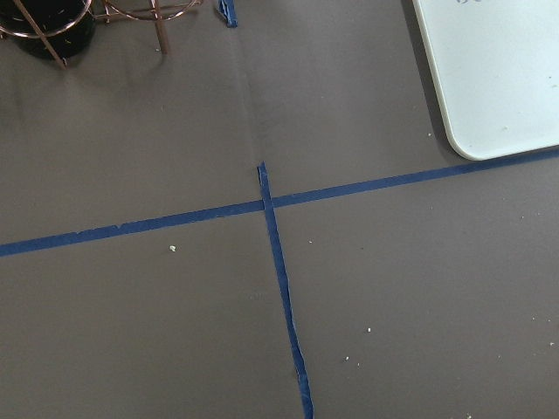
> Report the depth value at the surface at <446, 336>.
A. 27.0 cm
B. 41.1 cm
B
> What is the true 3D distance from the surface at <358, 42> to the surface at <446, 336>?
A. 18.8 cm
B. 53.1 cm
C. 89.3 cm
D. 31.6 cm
D
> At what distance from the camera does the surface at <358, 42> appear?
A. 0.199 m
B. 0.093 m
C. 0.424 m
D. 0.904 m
C
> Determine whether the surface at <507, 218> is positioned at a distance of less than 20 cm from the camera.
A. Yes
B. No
B
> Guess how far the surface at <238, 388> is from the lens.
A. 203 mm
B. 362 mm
B
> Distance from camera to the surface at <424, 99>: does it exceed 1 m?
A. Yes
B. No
B
